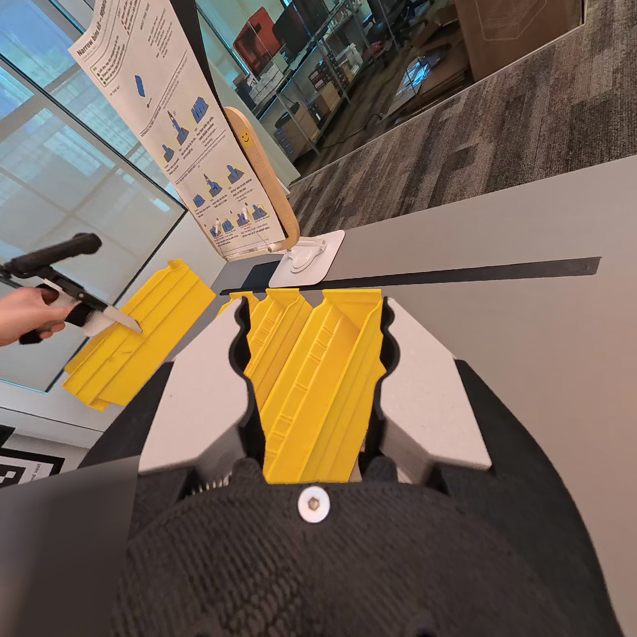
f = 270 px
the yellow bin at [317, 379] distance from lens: 396 mm
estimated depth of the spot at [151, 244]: 2918 mm
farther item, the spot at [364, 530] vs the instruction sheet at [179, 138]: the instruction sheet at [179, 138]
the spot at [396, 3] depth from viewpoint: 3591 mm
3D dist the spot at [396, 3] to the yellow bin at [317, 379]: 5481 mm
